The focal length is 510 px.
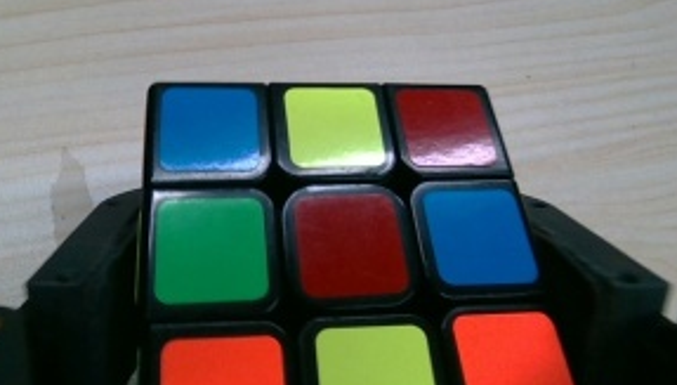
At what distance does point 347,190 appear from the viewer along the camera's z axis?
67 mm

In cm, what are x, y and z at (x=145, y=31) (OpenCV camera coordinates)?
(-6.0, -5.0, 15.3)

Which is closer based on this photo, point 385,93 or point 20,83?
point 385,93

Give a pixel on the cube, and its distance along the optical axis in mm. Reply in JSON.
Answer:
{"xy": [345, 270], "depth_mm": 62}

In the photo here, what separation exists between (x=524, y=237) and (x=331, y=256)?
0.084ft

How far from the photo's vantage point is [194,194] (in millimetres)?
63

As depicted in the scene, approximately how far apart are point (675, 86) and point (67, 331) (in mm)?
199

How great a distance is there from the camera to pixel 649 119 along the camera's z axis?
17.5cm

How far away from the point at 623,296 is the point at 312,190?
0.130ft

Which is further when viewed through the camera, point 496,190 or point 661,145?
point 661,145

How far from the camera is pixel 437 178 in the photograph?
71 millimetres

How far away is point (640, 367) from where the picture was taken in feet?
0.229

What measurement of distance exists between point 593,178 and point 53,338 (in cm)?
15.0

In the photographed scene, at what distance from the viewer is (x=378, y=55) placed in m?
0.166

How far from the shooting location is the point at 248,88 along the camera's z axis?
0.235 ft

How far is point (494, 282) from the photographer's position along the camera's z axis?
0.065m

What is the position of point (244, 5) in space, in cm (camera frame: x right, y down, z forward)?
(-3.1, -6.1, 16.6)

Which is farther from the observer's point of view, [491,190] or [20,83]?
[20,83]
